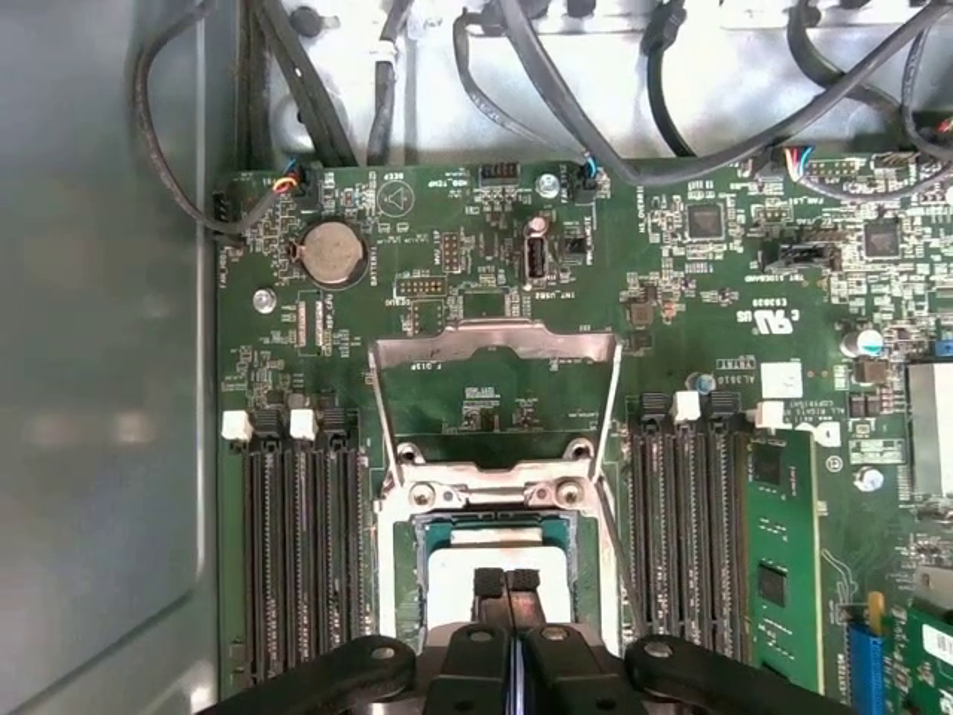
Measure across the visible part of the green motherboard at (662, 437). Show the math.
True size ~ 21.7 cm
Edges: (224, 437), (910, 437)
Size in the image = 910 - 224 = 686 px
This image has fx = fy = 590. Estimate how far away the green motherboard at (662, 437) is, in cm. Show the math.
Distance from the camera = focal length * true size / size in the image = 590 * 21.7 / 686 = 18.7 cm
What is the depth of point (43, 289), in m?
0.123
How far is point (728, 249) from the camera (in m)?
0.194
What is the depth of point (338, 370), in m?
0.193
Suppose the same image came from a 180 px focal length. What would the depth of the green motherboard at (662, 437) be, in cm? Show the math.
Distance from the camera = focal length * true size / size in the image = 180 * 21.7 / 686 = 5.7 cm
